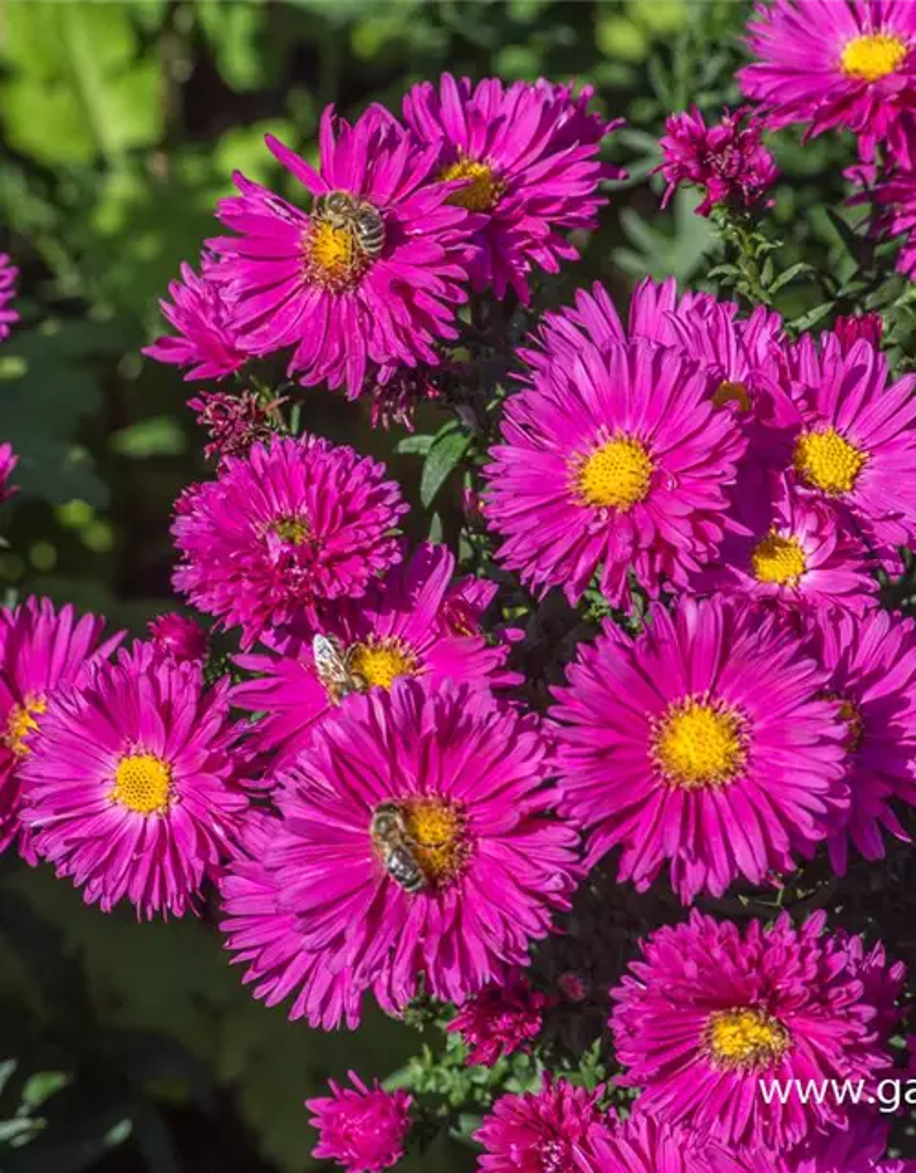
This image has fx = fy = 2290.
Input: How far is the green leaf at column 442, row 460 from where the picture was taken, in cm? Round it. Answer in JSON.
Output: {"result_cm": 34}
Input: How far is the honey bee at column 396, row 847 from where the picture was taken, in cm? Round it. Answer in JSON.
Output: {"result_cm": 29}
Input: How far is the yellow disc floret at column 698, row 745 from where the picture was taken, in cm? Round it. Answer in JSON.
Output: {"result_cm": 29}
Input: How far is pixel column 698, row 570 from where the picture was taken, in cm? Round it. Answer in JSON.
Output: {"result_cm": 30}
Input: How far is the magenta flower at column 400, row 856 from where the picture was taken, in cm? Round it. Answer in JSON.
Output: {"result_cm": 29}
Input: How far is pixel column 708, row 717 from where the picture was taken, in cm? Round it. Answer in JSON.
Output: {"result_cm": 30}
